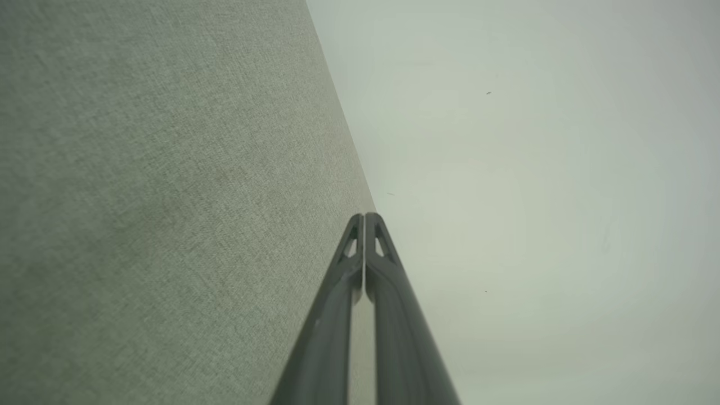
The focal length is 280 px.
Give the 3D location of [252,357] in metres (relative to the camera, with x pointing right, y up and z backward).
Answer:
(-0.072, -0.095, -0.179)

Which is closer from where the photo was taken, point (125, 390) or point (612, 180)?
point (125, 390)

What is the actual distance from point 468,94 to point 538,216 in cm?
28.2

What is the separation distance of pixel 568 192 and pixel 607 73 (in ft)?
0.683

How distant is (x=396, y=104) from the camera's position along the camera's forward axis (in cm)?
50.1

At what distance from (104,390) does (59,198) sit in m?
0.083

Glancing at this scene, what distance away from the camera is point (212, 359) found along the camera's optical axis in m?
0.156

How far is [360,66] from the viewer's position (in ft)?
1.640

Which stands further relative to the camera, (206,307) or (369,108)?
(369,108)

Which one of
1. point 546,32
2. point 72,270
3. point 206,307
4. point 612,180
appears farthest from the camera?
point 612,180

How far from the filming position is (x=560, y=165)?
0.497 meters

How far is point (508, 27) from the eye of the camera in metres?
0.422

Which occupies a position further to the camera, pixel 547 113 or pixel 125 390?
pixel 547 113

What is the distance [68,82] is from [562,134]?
61.3cm

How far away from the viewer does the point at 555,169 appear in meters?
0.502

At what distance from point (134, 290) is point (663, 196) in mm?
779

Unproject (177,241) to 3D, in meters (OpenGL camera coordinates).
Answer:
(-0.100, -0.014, -0.146)

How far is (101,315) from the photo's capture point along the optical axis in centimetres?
11.1

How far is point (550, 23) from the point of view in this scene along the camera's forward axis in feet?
1.348

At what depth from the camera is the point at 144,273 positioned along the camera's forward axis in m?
0.129

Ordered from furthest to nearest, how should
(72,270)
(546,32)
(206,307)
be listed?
(546,32) > (206,307) > (72,270)

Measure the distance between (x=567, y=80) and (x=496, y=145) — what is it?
0.146m

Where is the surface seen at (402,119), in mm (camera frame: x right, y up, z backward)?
(78, 177, -507)
